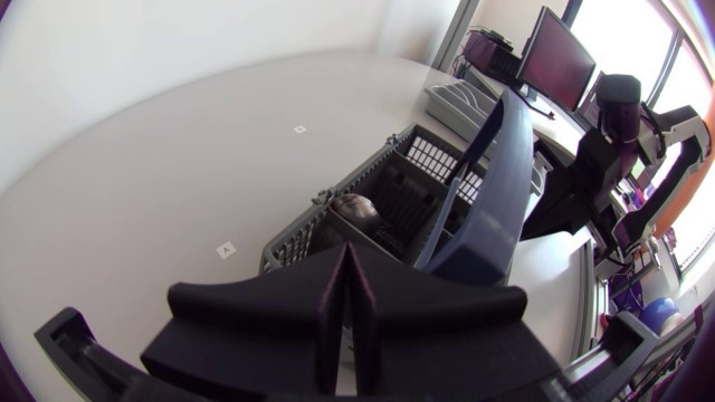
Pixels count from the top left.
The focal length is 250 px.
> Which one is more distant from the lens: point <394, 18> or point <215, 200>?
point <394, 18>
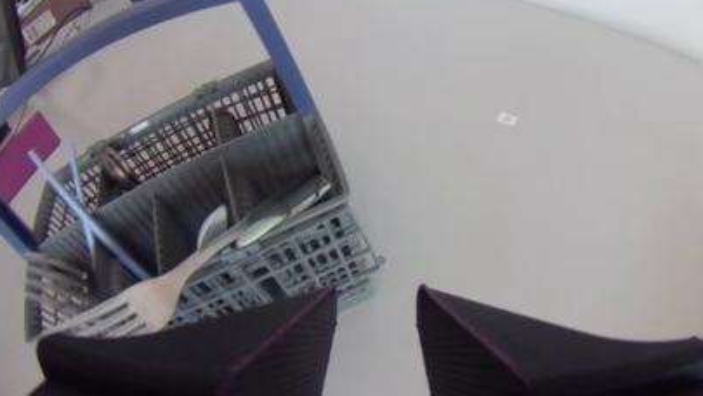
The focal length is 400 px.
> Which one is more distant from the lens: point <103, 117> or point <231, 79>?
point <103, 117>
